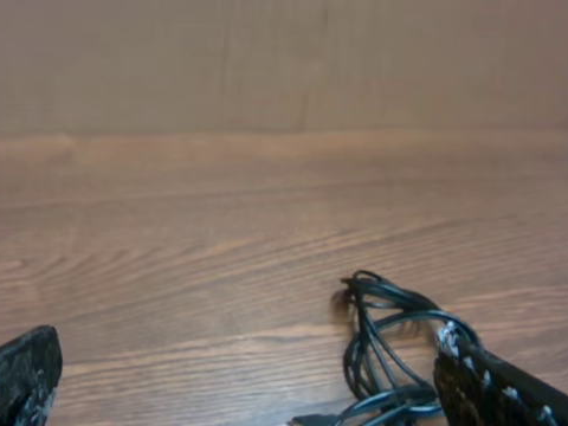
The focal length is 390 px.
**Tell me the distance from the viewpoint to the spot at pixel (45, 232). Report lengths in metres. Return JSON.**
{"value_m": 0.396}

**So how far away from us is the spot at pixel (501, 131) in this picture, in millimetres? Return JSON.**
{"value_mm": 805}

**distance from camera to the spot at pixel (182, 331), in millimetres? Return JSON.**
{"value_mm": 337}

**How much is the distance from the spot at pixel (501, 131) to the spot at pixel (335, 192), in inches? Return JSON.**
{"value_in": 18.4}

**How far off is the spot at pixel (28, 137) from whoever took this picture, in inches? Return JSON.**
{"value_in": 20.6}

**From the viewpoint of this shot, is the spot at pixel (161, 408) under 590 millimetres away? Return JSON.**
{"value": true}

